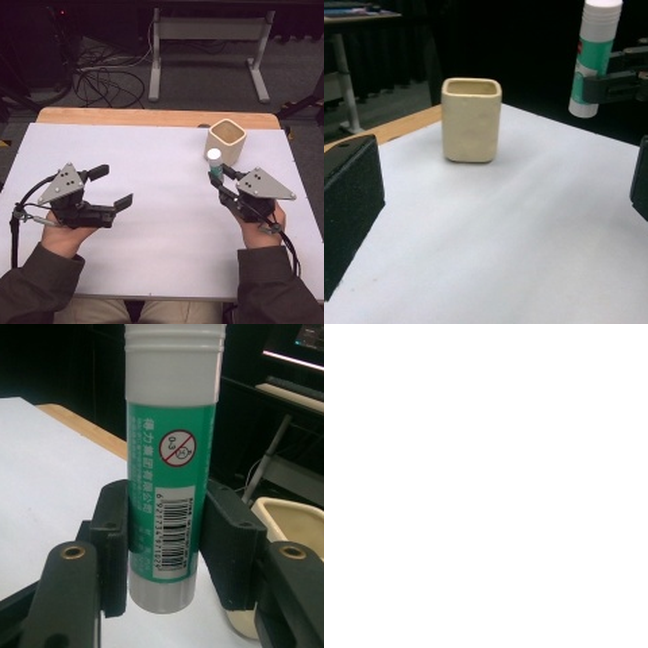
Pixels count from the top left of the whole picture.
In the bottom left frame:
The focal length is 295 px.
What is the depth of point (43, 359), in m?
1.286
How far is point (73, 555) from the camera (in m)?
0.067
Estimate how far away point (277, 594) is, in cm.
6.2
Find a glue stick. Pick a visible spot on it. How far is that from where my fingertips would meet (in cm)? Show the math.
Where the fingertips would meet: at (155, 502), depth ≈ 11.2 cm
Glue stick: at (172, 480), depth ≈ 8.1 cm
Forward = object depth - fingertip depth = 8.1 - 11.2 = -3.1 cm
Right of the fingertips ≈ 0.2 cm
Down from the fingertips ≈ -0.8 cm
Distance = √(forward² + right² + down²) = √((-3.1)² + 0.2² + (-0.8)²) = 3.2 cm
